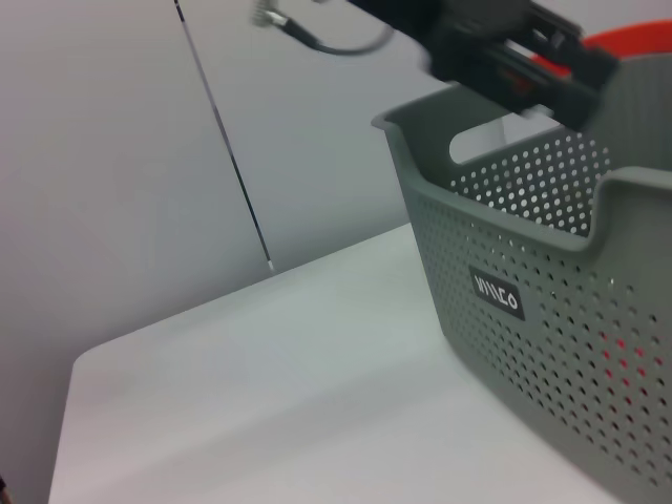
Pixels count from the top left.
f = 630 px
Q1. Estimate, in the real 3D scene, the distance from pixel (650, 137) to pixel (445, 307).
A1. 0.239 metres

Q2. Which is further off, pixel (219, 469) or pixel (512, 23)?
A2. pixel (219, 469)

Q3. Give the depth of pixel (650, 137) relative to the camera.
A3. 0.548 metres

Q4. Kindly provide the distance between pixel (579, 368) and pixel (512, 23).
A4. 0.196 metres

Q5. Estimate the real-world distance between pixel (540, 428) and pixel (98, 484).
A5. 0.338 metres

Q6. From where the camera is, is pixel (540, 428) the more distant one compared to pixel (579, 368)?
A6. yes

